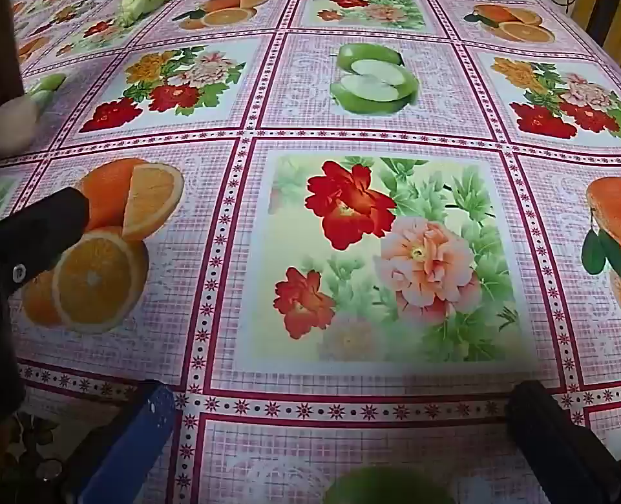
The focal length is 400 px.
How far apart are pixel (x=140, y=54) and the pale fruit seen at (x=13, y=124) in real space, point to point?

0.112m

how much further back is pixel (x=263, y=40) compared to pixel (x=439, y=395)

0.135m

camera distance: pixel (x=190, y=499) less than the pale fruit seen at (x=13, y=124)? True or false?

true

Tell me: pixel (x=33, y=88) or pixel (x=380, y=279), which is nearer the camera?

pixel (x=380, y=279)

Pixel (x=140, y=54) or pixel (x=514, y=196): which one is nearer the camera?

pixel (x=514, y=196)

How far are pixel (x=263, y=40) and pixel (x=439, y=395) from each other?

0.243m

